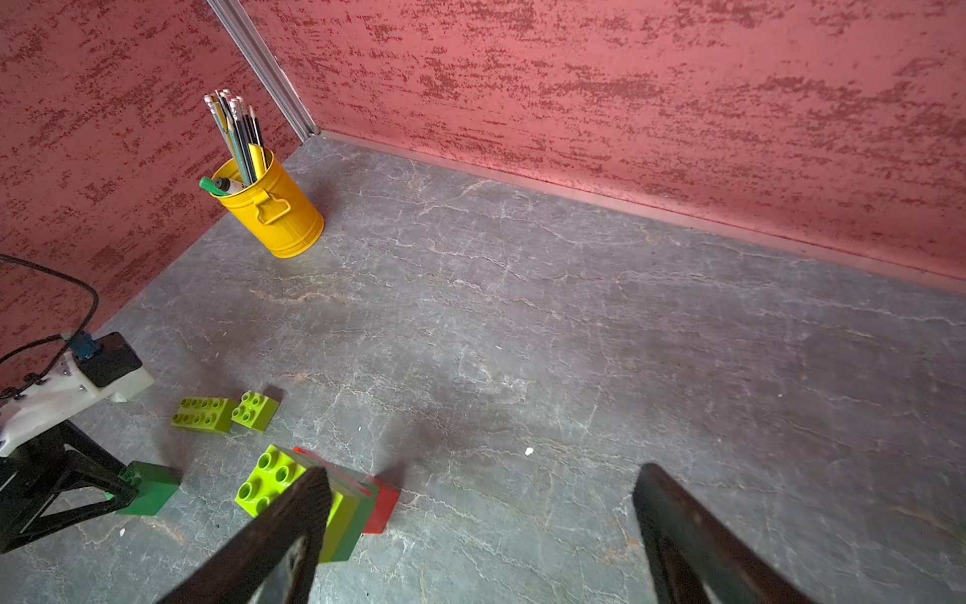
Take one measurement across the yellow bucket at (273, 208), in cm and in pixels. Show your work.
Physical size ~ 8.5 cm
Edge pixels: (250, 230), (299, 188)
Size in pixels = sqrt((299 - 250)**2 + (230 - 188)**2) = 65 px
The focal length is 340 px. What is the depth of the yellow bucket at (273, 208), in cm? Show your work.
Depth = focal length * physical size / size in pixels = 340 * 8.5 / 65 = 44.5 cm
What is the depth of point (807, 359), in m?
0.284
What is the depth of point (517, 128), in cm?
44.3
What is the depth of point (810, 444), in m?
0.255
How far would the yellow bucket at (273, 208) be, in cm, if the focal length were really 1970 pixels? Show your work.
Depth = focal length * physical size / size in pixels = 1970 * 8.5 / 65 = 257.6 cm
